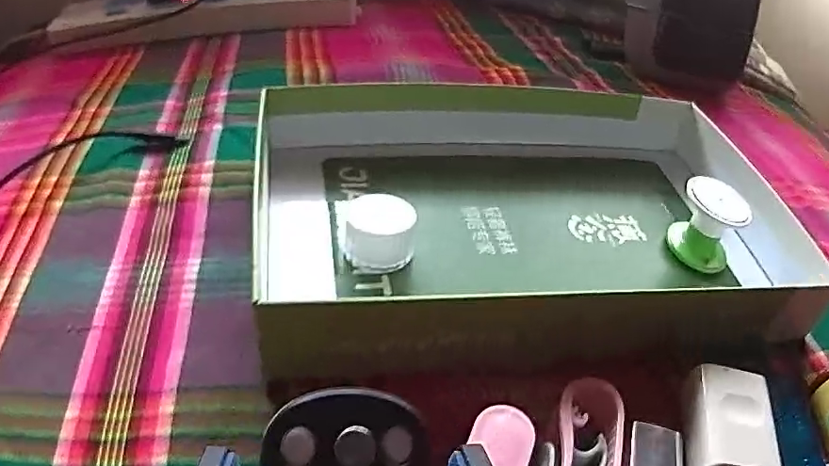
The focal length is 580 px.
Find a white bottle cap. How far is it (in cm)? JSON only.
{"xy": [375, 221], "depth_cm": 21.1}
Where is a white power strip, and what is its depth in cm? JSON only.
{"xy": [312, 0], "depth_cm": 40.9}
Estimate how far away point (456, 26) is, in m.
0.439
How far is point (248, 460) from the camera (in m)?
0.167
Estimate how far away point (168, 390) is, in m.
0.183
